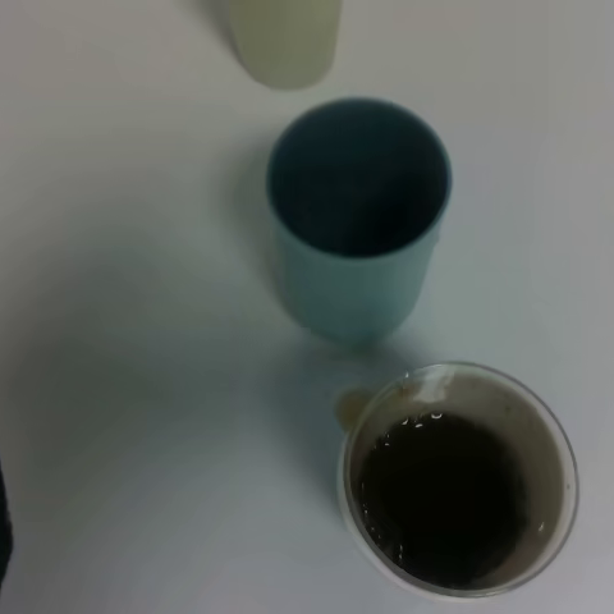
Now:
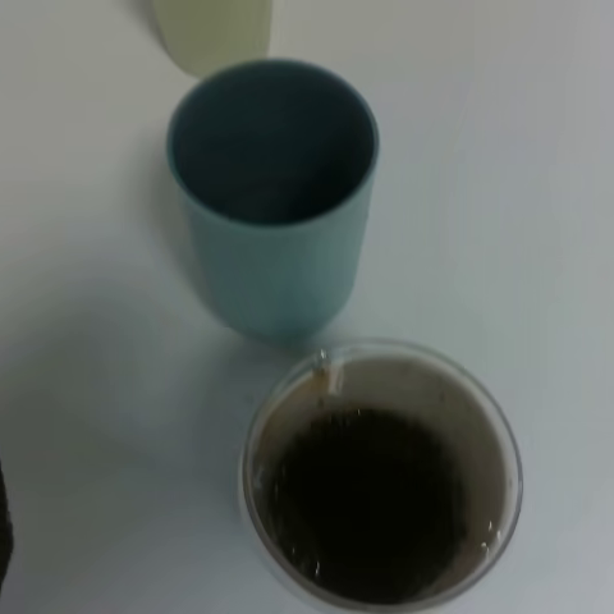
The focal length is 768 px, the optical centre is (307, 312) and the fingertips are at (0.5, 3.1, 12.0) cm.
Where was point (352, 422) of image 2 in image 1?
[425, 424]
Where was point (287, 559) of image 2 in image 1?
[376, 544]
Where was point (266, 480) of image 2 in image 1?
[356, 478]
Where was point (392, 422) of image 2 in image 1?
[460, 425]
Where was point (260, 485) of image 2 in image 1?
[352, 482]
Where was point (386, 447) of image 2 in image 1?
[455, 446]
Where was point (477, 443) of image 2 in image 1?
[538, 449]
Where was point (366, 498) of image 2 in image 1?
[437, 490]
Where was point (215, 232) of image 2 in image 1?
[305, 260]
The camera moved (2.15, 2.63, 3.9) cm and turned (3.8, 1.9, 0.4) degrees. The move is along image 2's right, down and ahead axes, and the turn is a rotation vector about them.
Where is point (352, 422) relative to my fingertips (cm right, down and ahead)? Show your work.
Same point in image 1: (425, 424)
Lens distortion: small
Without the rotation = (425, 424) rotated by (-3.8, -1.9, -0.4) degrees = (401, 475)
Disparity in y = 475 - 422 = 53 px
Pixels from centre = 475 - 312 = 163 px
Depth = (focal length * move down - pixels from centre * move ahead) / disparity = (768 * 2.63 - 163 * 3.9) / 53 = (2019.84 - 635.7) / 53 = 1384.14 / 53 = 26.1 cm
Right of the camera = (x - centre x) * depth / focal length = (352 - 307) * 26.1 / 768 = 1.5 cm
Down from the camera = (y - centre y) * depth / focal length = (422 - 312) * 26.1 / 768 = 3.7 cm
Offset = (right, down, depth) - fingertips = (1.5, 3.7, 26.1) - (0.5, 3.1, 12.0) = (1.0, 0.6, 14.1) cm
Would the fingertips close on that exact spot? no
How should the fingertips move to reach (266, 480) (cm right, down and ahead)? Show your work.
Same point in image 1: (356, 478)
Lens distortion: small
Without the rotation = (356, 478) rotated by (-3.8, -1.9, -0.4) degrees = (332, 532)
Disparity in x = 332 - 266 = 66 px
Pixels from centre = 332 - 307 = 25 px
Depth = (focal length * move right - pixels from centre * move ahead) / disparity = (768 * 2.15 - 25 * 3.9) / 66 = (1651.2 - 97.5) / 66 = 1553.7 / 66 = 23.5 cm
Right of the camera = (x - centre x) * depth / focal length = (266 - 307) * 23.5 / 768 = -1.3 cm
Down from the camera = (y - centre y) * depth / focal length = (480 - 312) * 23.5 / 768 = 5.1 cm
Offset = (right, down, depth) - fingertips = (-1.3, 5.1, 23.5) - (0.5, 3.1, 12.0) = (-1.8, 2.0, 11.5) cm
Would the fingertips close on that exact spot? no
